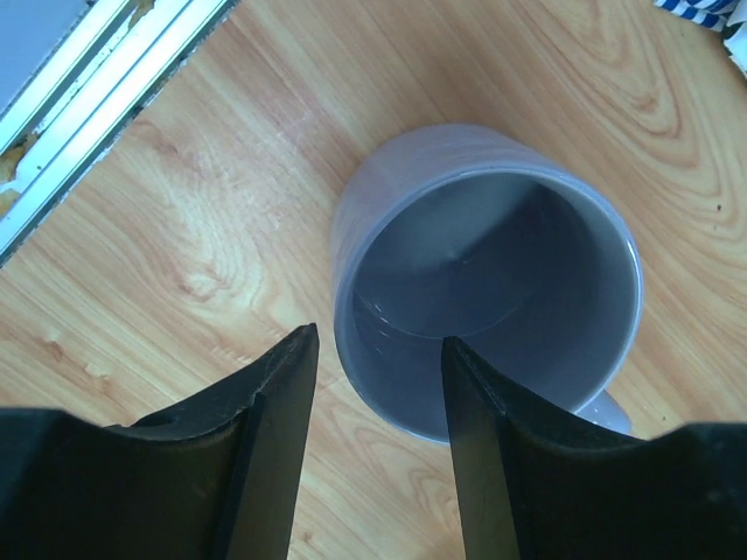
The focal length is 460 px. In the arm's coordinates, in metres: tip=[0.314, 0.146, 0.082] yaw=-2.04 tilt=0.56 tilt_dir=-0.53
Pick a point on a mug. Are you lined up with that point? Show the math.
Mug: pixel (468, 238)
Where the gripper would land: (375, 281)
Error right in the picture ≈ 0.042 m
Error up in the picture ≈ 0.020 m
Picture right, in the arm's axes = (cos(yaw), sin(yaw)) = (cos(-2.04), sin(-2.04)) = (-0.452, -0.892)
Picture up, in the arm's axes = (-sin(yaw), cos(yaw)) = (0.892, -0.452)
Move = error right × picture right + error up × picture up = 0.042 × (-0.452, -0.892) + 0.020 × (0.892, -0.452) = (-0.001, -0.047) m
Target = tip + move = (0.314, 0.146) + (-0.001, -0.047) = (0.313, 0.099) m
Length of the move = √((-0.001)² + (-0.047)²) = 0.047 m
Lined up (within 0.02 m)? 0.047 ≥ 0.02, so no
